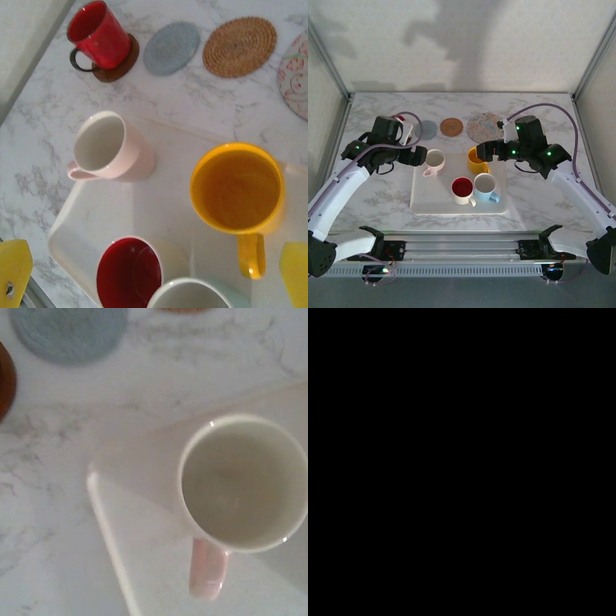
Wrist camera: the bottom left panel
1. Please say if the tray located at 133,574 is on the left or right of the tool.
left
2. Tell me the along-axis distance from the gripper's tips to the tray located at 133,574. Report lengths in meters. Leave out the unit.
0.151
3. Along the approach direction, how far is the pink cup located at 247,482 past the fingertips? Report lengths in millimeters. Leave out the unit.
180
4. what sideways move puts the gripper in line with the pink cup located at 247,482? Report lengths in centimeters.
right 6.7
